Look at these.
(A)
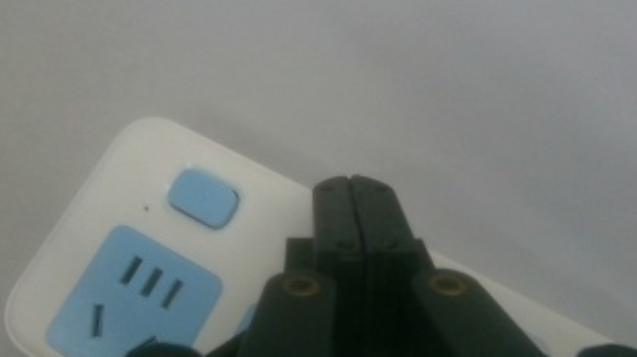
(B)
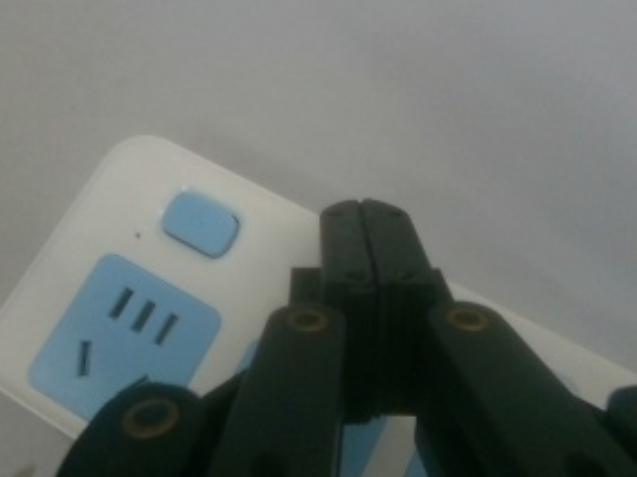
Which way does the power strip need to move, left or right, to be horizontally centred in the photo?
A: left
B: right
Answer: B
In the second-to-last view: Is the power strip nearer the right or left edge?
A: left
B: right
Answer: A
